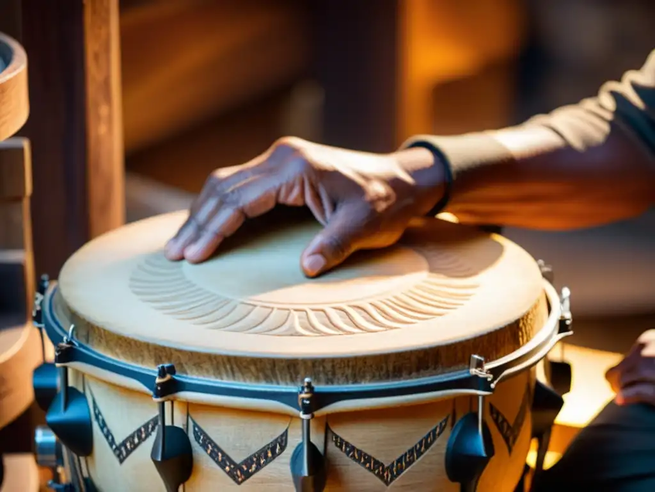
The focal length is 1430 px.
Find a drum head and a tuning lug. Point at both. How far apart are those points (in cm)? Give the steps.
Drum head: at (301, 307), depth ≈ 95.7 cm
Tuning lug: at (70, 407), depth ≈ 97.6 cm
Gap in the image plane ≈ 17.3 cm
Depth gap = 97.6 - 95.7 = 1.9 cm
Distance = √(gap in the image plane² + depth gap²) = √(17.3² + 1.9²) = 17.4 cm
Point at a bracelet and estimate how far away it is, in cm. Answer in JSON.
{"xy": [448, 175], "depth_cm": 110.3}
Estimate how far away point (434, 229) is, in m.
1.12
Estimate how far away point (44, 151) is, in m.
1.35
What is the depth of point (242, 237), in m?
1.06
